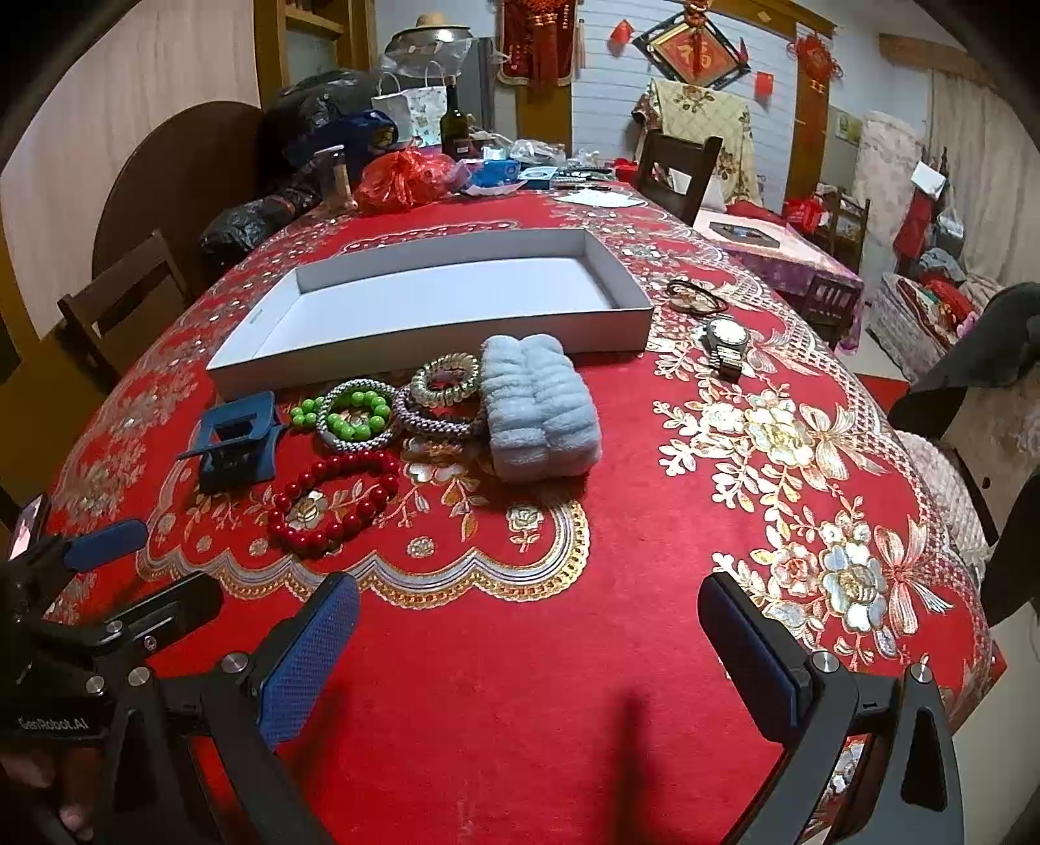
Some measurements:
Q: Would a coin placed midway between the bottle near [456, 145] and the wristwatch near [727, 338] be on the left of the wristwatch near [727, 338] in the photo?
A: yes
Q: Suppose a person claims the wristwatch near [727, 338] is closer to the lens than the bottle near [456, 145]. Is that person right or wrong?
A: right
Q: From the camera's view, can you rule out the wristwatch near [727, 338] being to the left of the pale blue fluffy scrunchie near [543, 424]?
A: yes
